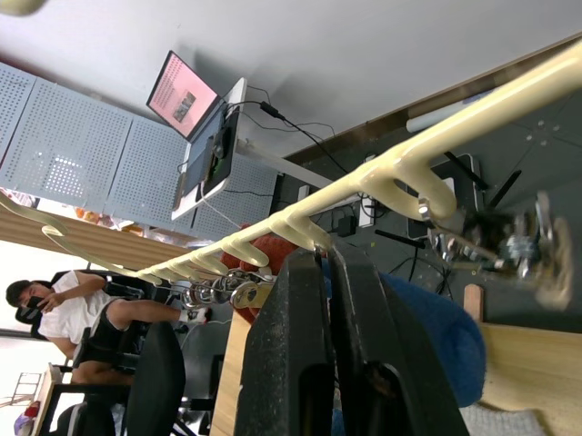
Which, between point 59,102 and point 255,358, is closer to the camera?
point 255,358

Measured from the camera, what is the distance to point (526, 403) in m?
0.255

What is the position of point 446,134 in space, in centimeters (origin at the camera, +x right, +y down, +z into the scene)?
(2.8, -1.5, 6.4)

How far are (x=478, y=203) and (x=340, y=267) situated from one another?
96.7 cm

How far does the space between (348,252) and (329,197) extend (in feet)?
0.047

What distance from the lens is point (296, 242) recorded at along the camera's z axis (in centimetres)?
10.4

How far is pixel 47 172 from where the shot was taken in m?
1.452

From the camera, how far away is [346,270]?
0.079m

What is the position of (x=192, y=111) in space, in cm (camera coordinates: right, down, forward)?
(-36.3, -38.2, 129.3)

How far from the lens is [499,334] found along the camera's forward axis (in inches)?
11.11

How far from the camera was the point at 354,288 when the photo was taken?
0.073 meters

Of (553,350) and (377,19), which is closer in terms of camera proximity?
(553,350)

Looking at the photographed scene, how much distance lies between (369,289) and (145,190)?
1.691 metres

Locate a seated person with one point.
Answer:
(65, 313)

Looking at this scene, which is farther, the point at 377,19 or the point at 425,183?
the point at 377,19

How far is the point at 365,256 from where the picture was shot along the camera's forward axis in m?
0.084

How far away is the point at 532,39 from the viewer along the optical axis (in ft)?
2.779

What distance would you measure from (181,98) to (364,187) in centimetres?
132.2
